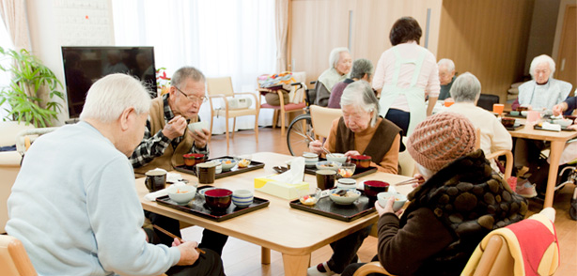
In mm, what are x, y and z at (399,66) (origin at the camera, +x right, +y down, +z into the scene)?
(870, -562, 3379)

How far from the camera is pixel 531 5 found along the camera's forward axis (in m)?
7.95

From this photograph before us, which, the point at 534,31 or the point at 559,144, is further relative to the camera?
the point at 534,31

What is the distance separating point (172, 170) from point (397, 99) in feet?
6.31

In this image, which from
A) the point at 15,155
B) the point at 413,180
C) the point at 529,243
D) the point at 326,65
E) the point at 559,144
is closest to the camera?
the point at 529,243

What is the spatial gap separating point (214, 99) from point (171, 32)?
116cm

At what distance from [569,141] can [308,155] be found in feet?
7.98

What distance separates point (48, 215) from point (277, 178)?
924mm

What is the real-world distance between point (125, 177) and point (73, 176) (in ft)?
0.41

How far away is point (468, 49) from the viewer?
21.0 ft

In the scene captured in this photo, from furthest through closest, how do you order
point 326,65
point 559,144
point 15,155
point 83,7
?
point 326,65 > point 83,7 > point 559,144 > point 15,155

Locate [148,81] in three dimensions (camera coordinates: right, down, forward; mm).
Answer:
(-1456, -593, 4512)

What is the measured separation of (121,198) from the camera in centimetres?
109

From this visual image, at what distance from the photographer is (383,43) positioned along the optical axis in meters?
6.20

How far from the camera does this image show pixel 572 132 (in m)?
3.26

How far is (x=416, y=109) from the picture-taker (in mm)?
3379

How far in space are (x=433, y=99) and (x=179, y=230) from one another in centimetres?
237

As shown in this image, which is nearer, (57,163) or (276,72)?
(57,163)

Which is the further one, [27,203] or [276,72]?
[276,72]

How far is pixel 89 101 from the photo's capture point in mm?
1208

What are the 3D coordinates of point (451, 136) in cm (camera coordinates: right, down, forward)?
(45, 0, 121)

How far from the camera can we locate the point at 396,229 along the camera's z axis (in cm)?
133

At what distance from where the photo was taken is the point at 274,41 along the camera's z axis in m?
7.28
